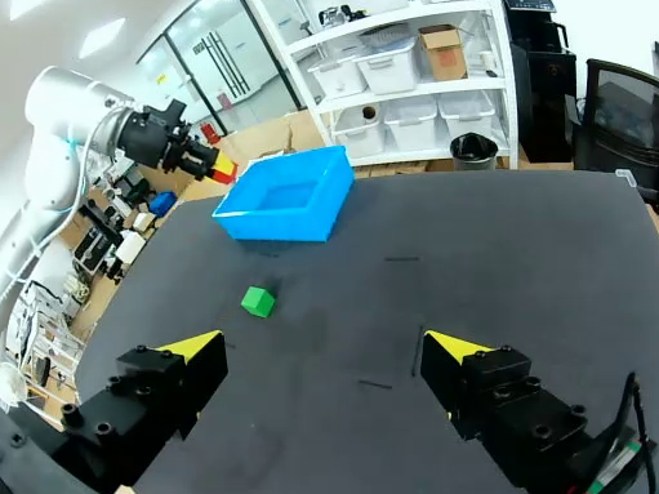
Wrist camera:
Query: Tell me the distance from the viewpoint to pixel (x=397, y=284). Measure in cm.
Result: I'd estimate 31.8 cm.
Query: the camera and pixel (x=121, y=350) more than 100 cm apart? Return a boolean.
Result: False
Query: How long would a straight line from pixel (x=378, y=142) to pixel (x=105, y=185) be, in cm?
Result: About 383.9 cm apart.
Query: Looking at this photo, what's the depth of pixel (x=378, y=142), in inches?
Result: Somewhere near 59.3 in.
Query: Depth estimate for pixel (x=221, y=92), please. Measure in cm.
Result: I'd estimate 342.0 cm.
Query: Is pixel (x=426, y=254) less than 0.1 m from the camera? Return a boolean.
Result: False
